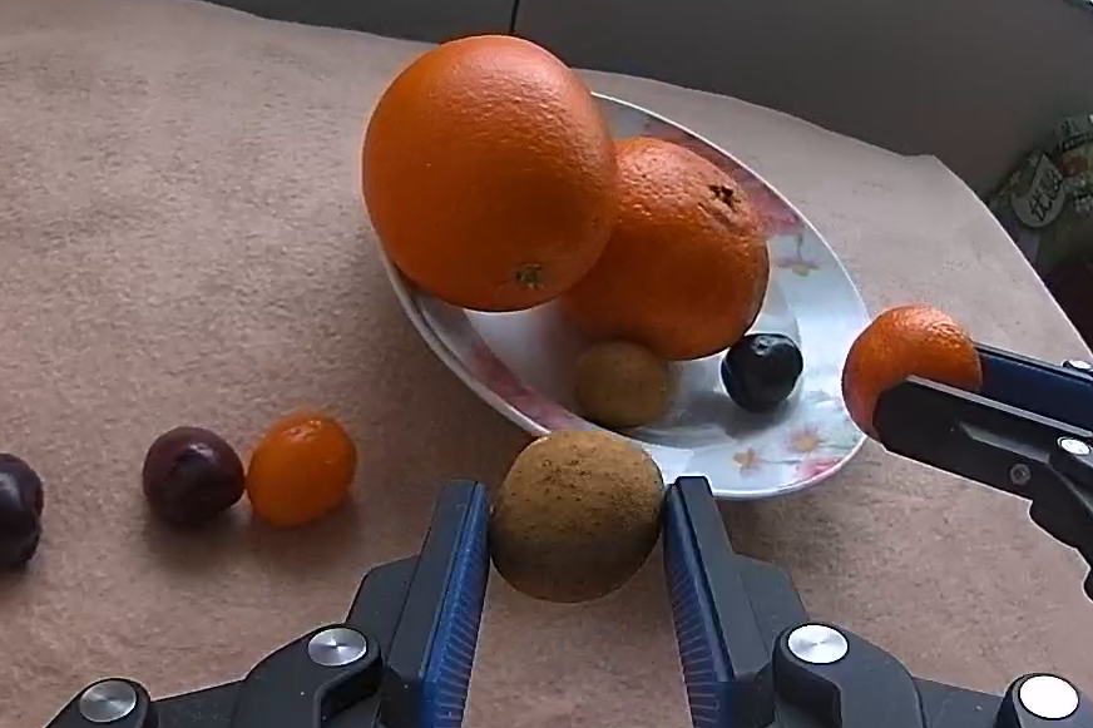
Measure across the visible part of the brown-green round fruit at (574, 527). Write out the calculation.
Actual size ~ 2.7 cm
Endpoints: (566, 602), (585, 431)
Apparent size = sqrt((585 - 566)**2 + (602 - 431)**2) = 172 px
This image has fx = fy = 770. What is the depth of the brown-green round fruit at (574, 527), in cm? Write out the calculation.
Depth = focal length * actual size / apparent size = 770 * 2.7 / 172 = 12.1 cm
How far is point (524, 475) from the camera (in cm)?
11.8
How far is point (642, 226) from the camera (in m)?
0.215
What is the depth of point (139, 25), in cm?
26.6
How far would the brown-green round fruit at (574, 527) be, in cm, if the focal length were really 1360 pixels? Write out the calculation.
Depth = focal length * actual size / apparent size = 1360 * 2.7 / 172 = 21.3 cm
